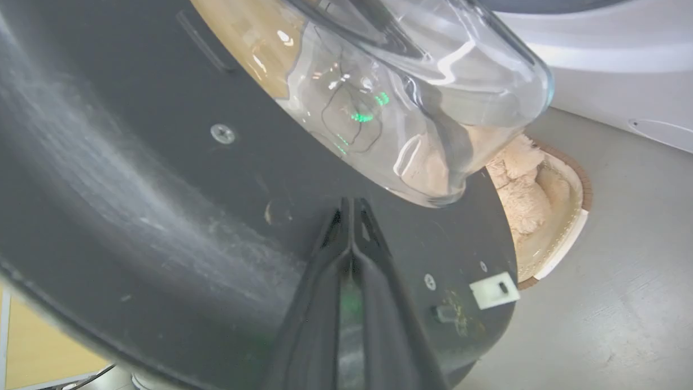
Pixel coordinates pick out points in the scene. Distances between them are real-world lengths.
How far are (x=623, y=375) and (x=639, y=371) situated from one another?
2.3cm

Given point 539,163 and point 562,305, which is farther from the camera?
point 562,305

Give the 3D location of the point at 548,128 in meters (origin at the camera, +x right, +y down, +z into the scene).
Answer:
(0.381, -0.126, 0.511)

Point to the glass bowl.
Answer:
(414,102)

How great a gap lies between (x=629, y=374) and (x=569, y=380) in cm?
8.8

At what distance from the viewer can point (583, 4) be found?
23.4 cm

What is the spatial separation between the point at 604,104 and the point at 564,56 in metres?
0.12

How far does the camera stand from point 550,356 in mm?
486

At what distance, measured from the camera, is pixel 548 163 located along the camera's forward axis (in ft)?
1.40

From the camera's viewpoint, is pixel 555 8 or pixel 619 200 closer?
pixel 555 8

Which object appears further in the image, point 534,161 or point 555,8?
point 534,161

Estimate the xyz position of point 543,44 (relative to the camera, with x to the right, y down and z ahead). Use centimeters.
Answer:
(23.9, -18.3, 32.5)

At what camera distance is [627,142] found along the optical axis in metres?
0.44

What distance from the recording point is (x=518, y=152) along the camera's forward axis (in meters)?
0.41

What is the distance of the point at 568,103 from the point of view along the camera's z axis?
0.43 metres

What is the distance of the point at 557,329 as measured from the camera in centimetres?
48.4

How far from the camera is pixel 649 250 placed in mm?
413

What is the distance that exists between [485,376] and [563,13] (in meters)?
0.62
